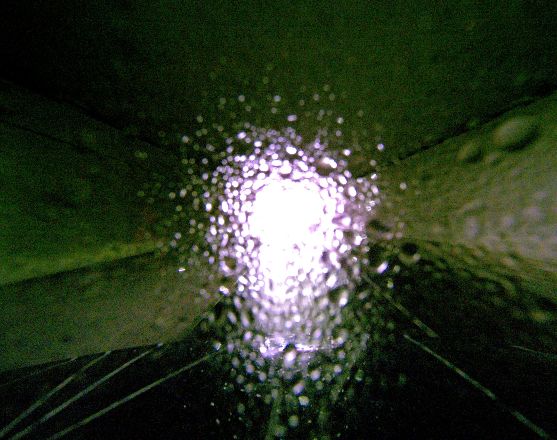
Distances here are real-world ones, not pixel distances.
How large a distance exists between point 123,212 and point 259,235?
13523 millimetres

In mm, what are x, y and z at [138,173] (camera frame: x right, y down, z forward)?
(-5772, -1900, 9670)

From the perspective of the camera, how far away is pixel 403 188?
48.1ft

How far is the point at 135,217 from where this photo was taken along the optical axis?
941 centimetres

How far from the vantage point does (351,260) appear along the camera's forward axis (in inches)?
346

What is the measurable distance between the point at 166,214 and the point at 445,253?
13075mm

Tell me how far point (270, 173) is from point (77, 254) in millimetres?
16358

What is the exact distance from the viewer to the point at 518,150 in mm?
6872

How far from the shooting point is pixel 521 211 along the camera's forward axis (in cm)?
672

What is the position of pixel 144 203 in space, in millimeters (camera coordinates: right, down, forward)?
(-5738, -712, 9967)

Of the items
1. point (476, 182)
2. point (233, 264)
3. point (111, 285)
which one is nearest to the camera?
point (111, 285)

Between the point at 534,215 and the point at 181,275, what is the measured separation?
11.0 metres

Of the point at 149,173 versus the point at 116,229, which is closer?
the point at 116,229

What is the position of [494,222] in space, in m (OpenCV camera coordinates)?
(8.12, 0.11, 7.74)

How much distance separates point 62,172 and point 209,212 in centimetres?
1070

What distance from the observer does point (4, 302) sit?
4648 mm

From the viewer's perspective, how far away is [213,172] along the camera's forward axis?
19382 millimetres

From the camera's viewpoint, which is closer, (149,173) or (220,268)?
(220,268)

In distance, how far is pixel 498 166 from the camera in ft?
24.8

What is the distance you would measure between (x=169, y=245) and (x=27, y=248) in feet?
20.0

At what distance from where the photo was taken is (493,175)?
25.6 ft

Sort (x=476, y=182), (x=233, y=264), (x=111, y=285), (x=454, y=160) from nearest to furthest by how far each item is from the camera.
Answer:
1. (x=111, y=285)
2. (x=233, y=264)
3. (x=476, y=182)
4. (x=454, y=160)

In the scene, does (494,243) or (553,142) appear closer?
(553,142)
